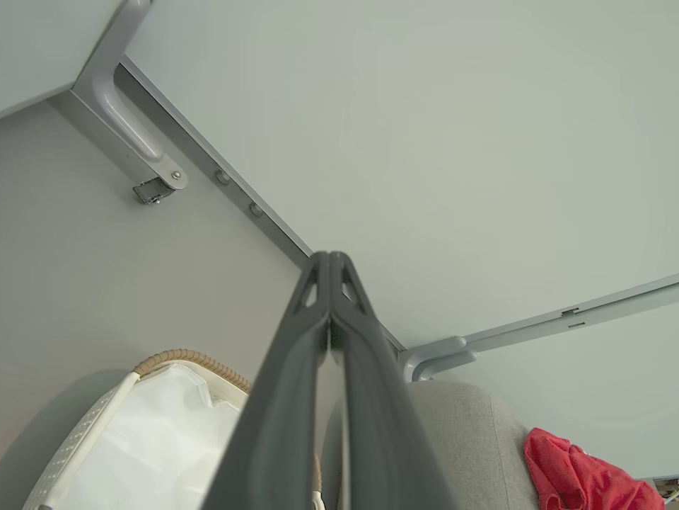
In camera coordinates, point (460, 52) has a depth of 48.5 centimeters.
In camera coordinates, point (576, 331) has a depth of 83.4 centimeters.
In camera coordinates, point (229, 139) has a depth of 62.6 centimeters.
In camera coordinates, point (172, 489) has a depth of 39.9 centimeters.
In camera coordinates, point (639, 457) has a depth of 120.2 centimeters.
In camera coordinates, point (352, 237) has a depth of 74.0 centimeters.
